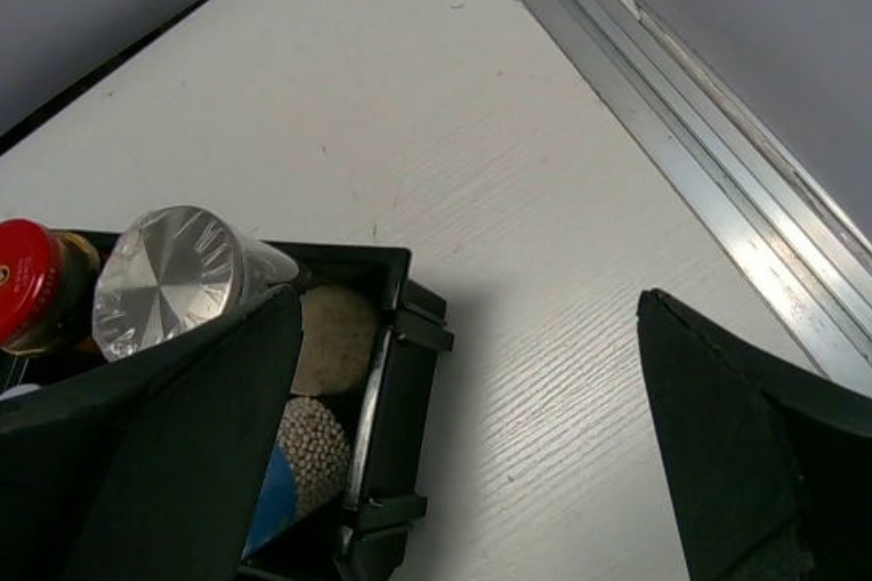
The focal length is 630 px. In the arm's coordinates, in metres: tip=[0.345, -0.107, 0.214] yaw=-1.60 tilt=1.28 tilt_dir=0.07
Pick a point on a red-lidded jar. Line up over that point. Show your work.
Red-lidded jar: pixel (39, 270)
Spot straight below the gripper: (610, 400)
Offset right in the image ≈ -0.247 m
Offset up in the image ≈ 0.052 m
Image right, in the arm's axes = (cos(yaw), sin(yaw)) = (cos(-1.60), sin(-1.60)) = (-0.029, -1.000)
Image up, in the arm's axes = (-sin(yaw), cos(yaw)) = (1.000, -0.029)
Move = offset right × image right + offset up × image up = -0.247 × (-0.029, -1.000) + 0.052 × (1.000, -0.029) = (0.059, 0.245) m
New position = tip + move = (0.345, -0.107) + (0.059, 0.245) = (0.404, 0.138) m
Distance to move = √(0.059² + 0.245²) = 0.252 m
Lined up before the move (within 0.02 m)? 0.252 ≥ 0.02, so no
